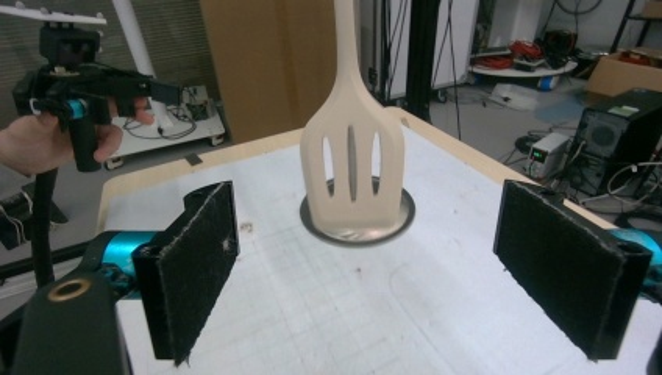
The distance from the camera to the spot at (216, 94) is 2.38 m.
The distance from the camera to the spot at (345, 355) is 0.28 m.
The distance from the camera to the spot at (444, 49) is 2.27 m.
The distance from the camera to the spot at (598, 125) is 1.33 m.
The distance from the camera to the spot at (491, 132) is 2.01 m.
